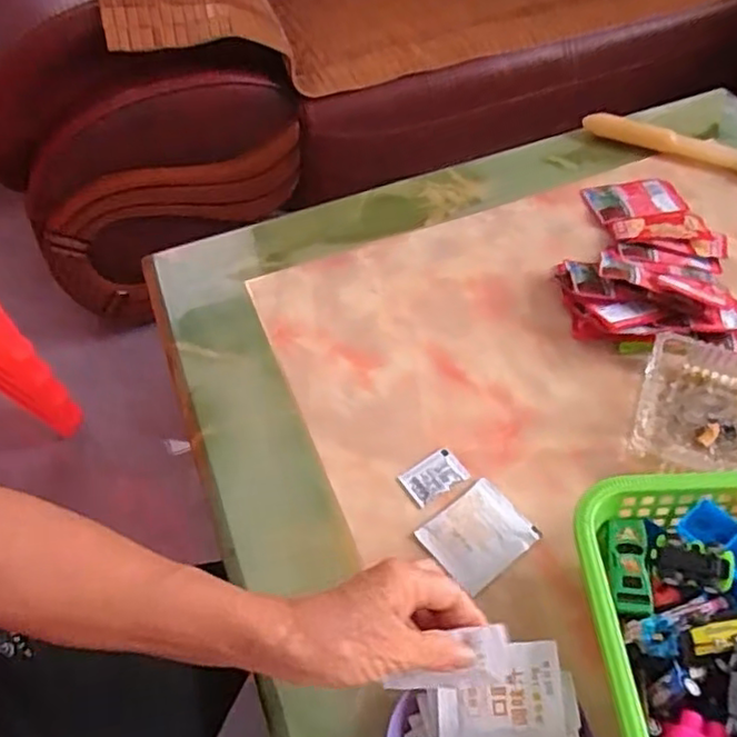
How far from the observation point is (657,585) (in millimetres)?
463

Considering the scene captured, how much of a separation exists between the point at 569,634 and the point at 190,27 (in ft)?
3.058

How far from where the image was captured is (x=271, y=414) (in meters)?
0.614

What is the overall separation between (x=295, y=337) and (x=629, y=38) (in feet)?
3.236

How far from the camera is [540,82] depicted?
1.205 metres

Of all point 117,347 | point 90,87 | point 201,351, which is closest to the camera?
point 201,351

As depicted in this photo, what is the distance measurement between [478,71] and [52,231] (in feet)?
2.559

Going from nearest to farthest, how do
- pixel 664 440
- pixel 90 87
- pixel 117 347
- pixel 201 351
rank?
pixel 664 440 → pixel 201 351 → pixel 90 87 → pixel 117 347

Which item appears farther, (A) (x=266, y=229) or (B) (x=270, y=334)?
(A) (x=266, y=229)

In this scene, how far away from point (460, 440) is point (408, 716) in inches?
8.76

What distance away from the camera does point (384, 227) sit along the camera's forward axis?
767 mm

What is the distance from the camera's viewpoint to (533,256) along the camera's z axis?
28.63 inches

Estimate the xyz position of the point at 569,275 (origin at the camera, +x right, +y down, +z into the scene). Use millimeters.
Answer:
(200, -95, 679)

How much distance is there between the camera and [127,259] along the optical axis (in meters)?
1.165

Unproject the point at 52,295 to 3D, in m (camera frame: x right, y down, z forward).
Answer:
(-0.767, -0.180, 1.590)

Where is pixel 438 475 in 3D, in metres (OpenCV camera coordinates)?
(0.058, 0.089, 0.576)

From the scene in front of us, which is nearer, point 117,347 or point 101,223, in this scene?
point 101,223

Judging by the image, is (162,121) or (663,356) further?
(162,121)

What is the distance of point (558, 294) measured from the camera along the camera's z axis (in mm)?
687

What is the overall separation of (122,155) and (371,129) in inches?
16.44

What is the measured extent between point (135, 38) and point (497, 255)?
643mm

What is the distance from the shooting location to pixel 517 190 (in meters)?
0.795

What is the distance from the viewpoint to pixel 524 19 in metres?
1.198
